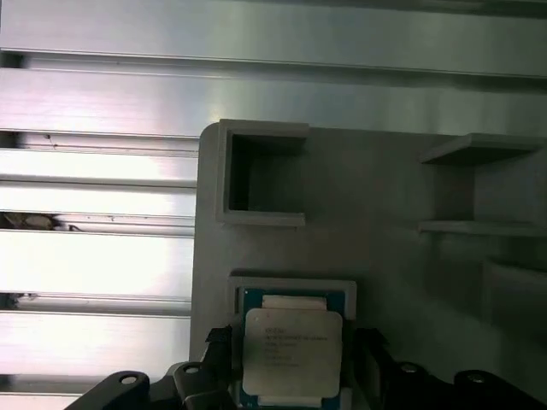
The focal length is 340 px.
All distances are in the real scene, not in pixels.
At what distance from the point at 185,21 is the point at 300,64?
0.201ft

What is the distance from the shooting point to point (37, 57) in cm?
16.7

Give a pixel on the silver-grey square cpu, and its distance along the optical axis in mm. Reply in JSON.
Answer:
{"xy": [292, 350], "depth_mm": 145}

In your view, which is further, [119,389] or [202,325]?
[202,325]

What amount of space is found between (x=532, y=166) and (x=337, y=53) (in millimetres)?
100

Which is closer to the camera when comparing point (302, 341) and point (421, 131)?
point (302, 341)

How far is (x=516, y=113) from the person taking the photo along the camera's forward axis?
170mm

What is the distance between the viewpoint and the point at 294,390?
0.146m

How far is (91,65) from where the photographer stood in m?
0.167

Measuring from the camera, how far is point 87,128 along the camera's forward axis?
0.165 metres

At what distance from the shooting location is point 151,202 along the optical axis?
167 millimetres

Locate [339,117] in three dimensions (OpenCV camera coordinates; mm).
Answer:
(33, -46, 168)

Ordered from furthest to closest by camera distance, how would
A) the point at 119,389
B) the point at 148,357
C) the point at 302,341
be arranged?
the point at 148,357 → the point at 302,341 → the point at 119,389

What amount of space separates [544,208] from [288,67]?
12.5 centimetres

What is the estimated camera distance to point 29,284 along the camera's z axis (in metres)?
0.164

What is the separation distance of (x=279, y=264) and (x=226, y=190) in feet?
0.176

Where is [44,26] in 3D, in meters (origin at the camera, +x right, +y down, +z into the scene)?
(-0.113, -0.090, 0.165)

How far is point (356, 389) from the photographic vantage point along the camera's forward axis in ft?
0.504
